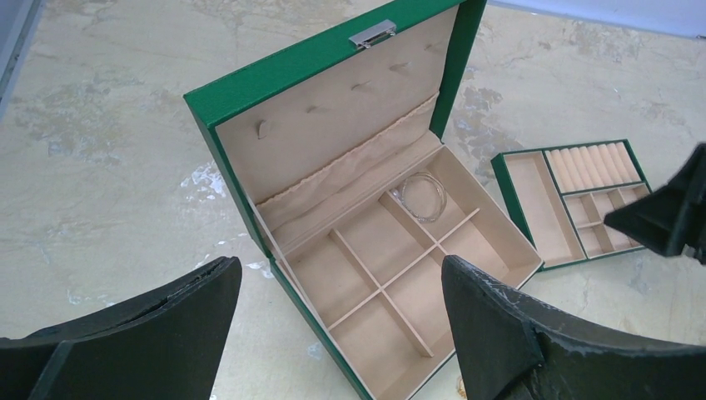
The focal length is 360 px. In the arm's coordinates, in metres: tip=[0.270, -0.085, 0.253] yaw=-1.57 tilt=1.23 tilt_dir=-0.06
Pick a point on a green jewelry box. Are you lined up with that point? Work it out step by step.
Green jewelry box: at (564, 183)
Spot straight below the gripper: (308, 311)
Error right in the image ≈ 0.325 m
Error up in the image ≈ 0.171 m
Image right, in the arm's axes = (cos(yaw), sin(yaw)) = (cos(-1.57), sin(-1.57)) = (0.001, -1.000)
Image up, in the arm's axes = (-sin(yaw), cos(yaw)) = (1.000, 0.001)
Move = error right · image right + error up · image up = 0.325 · (0.001, -1.000) + 0.171 · (1.000, 0.001) = (0.171, -0.325) m
New position = tip + move = (0.270, -0.085) + (0.171, -0.325) = (0.441, -0.410) m
Distance to move = √(0.171² + (-0.325)²) = 0.367 m
Lined up (within 0.02 m)? 0.367 ≥ 0.02, so no
